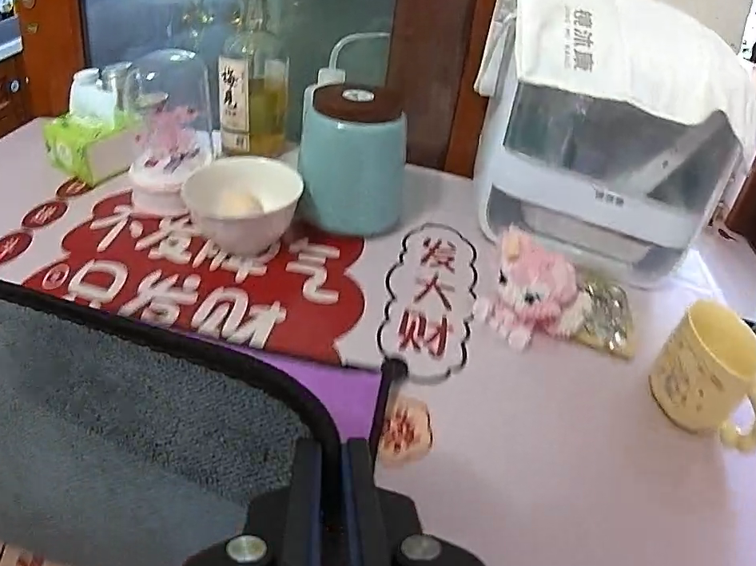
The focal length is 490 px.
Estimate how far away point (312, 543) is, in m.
0.08
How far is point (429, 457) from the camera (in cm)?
32.0
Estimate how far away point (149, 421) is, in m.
0.14
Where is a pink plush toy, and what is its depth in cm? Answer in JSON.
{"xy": [537, 291], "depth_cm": 36.9}
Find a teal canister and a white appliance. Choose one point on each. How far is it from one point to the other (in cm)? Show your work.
Teal canister: at (356, 126), depth ≈ 41.1 cm
White appliance: at (617, 184), depth ≈ 40.1 cm
Offset across the image ≈ 25.9 cm
Depth offset = 41.1 - 40.1 = 1.0 cm
Distance = √(offset across the image² + depth offset²) = √(25.9² + 1.0²) = 25.9 cm
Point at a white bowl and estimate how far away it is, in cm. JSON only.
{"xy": [276, 184], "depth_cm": 46.2}
